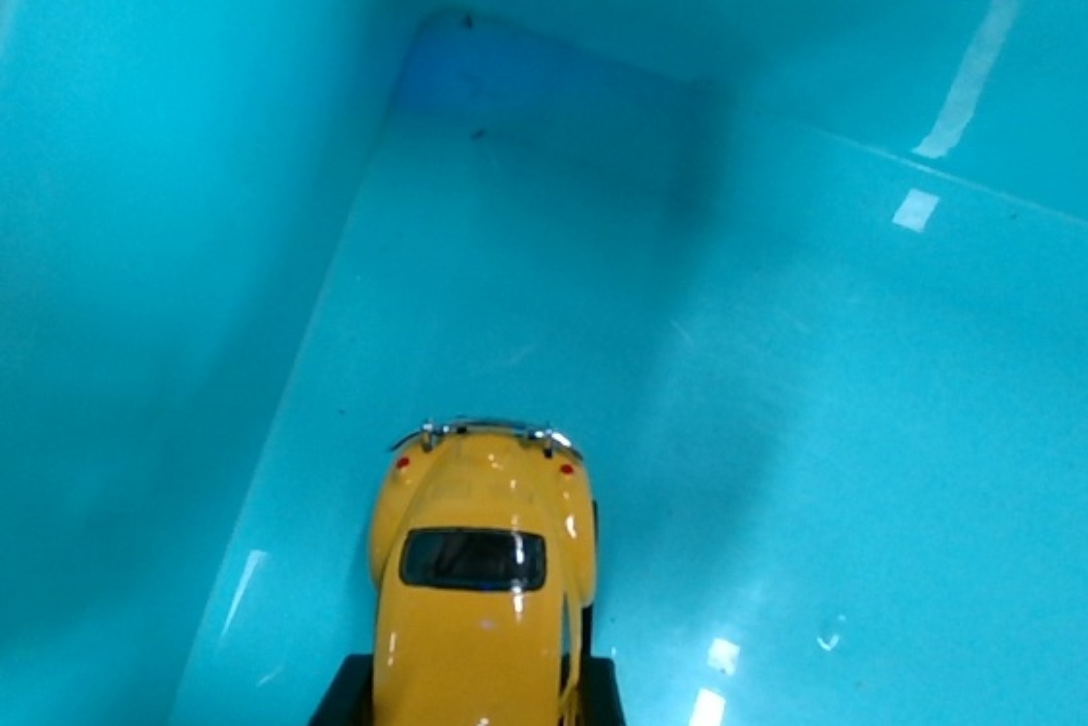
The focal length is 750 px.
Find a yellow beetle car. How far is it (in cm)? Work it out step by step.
Pixel: (481, 541)
Edges: (376, 654), (580, 657)
Span in pixels = sqrt((580 - 376)^2 + (657 - 654)^2) = 204 px
Actual span ≈ 3.9 cm
Depth = focal length * actual span / span in pixels = 750 * 3.9 / 204 = 14.3 cm
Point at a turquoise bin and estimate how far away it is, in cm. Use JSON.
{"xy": [903, 415], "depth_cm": 18.1}
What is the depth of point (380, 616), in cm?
14.4
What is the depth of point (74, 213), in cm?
11.0
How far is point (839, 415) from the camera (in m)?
0.183
